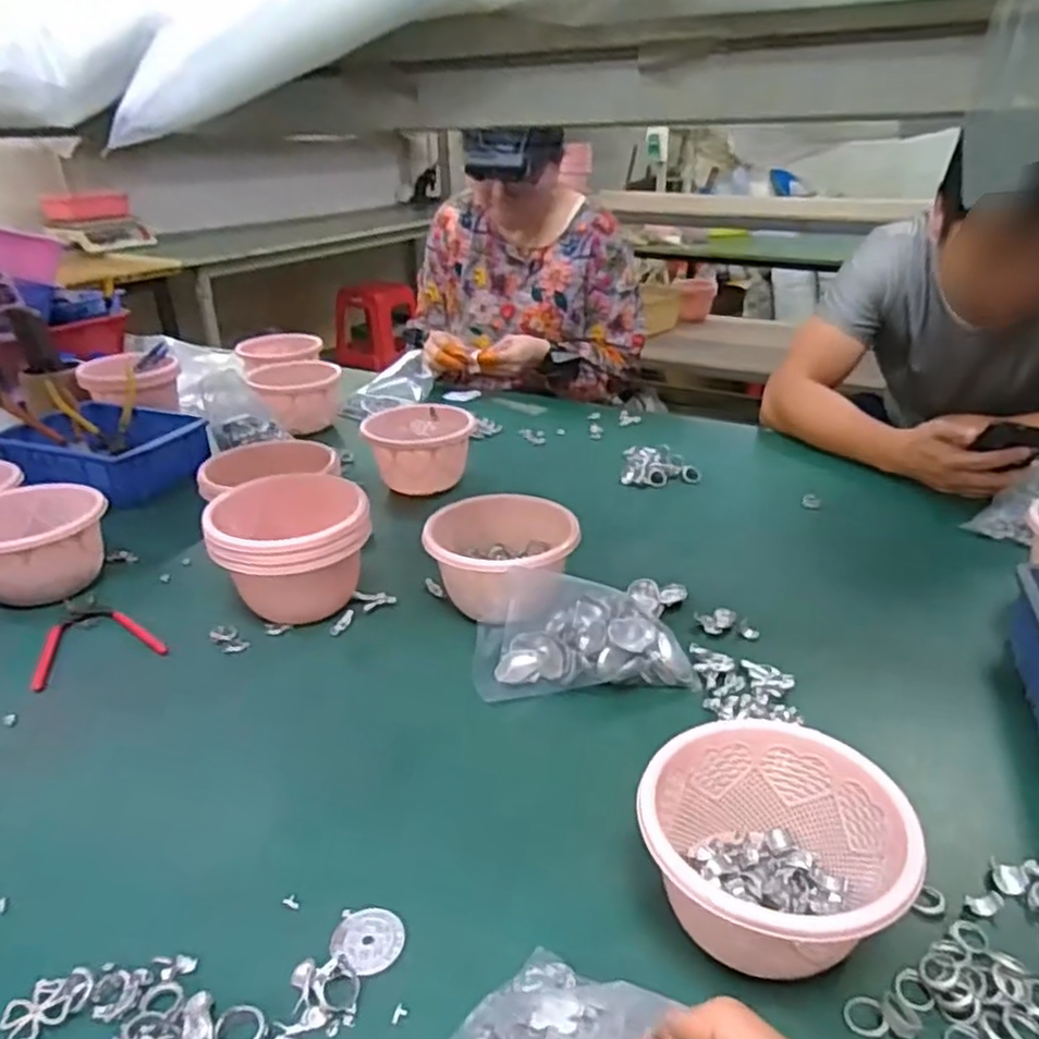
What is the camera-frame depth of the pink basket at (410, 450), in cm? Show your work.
Opposite edges: (359, 430), (473, 430)
Real size across the line of sight ≈ 15.6 cm
Apparent size = 473 - 359 = 114 px
Focal length ≈ 750 px
Depth = focal length × real size / apparent size = 750 × 15.6 / 114 = 102.6 cm
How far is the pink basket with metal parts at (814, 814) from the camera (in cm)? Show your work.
Opposite edges: (643, 843), (925, 843)
Real size across the line of sight ≈ 17.2 cm
Apparent size = 925 - 643 = 282 px
Depth = focal length × real size / apparent size = 750 × 17.2 / 282 = 45.7 cm
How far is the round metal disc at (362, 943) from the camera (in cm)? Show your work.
Opposite edges: (329, 943), (405, 943)
Real size across the line of sight ≈ 4.6 cm
Apparent size = 405 - 329 = 76 px
Depth = focal length × real size / apparent size = 750 × 4.6 / 76 = 45.4 cm
